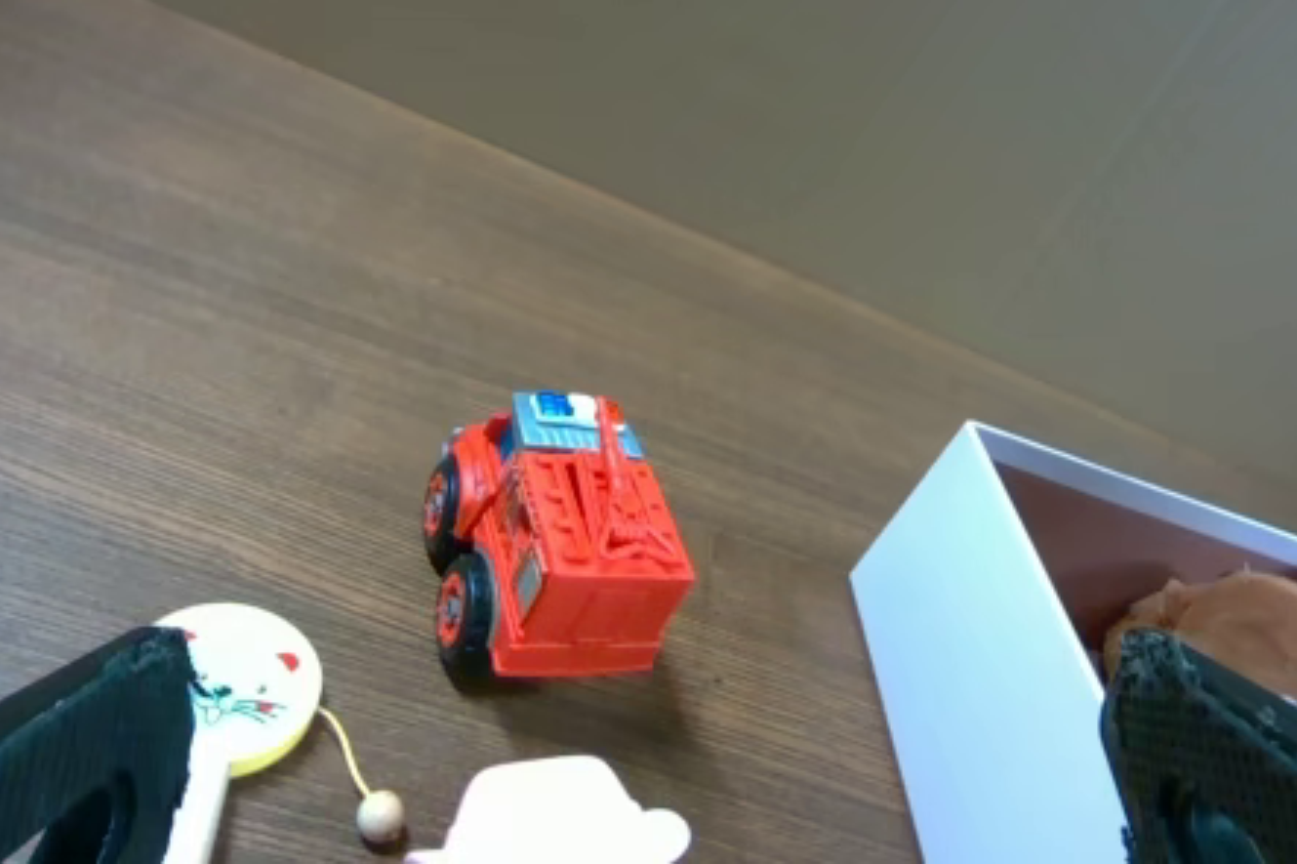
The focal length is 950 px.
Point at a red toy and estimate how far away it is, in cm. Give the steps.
Pixel: (551, 537)
Opposite edges: (555, 393), (561, 674)
Apparent size = sqrt((561 - 555)^2 + (674 - 393)^2) = 281 px
Physical size: about 8.3 cm
Distance = focal length * physical size / apparent size = 950 * 8.3 / 281 = 28.1 cm
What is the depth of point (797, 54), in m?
0.57
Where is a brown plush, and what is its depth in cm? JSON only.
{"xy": [1254, 619], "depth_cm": 35.6}
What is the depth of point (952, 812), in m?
0.29
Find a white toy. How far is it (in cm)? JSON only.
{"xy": [546, 809], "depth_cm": 22.0}
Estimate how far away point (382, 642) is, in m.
0.29
